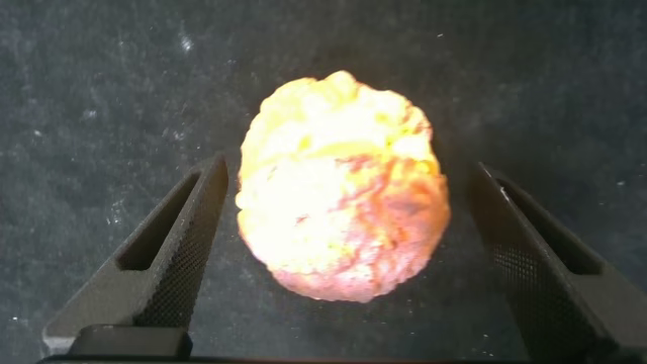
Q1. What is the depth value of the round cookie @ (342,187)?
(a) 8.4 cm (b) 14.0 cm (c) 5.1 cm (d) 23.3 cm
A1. a

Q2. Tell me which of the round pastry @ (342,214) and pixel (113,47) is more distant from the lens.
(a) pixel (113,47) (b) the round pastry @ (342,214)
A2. a

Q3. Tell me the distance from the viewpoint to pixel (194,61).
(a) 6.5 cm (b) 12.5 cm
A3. b

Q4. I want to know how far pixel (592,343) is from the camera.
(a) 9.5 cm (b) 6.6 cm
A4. b

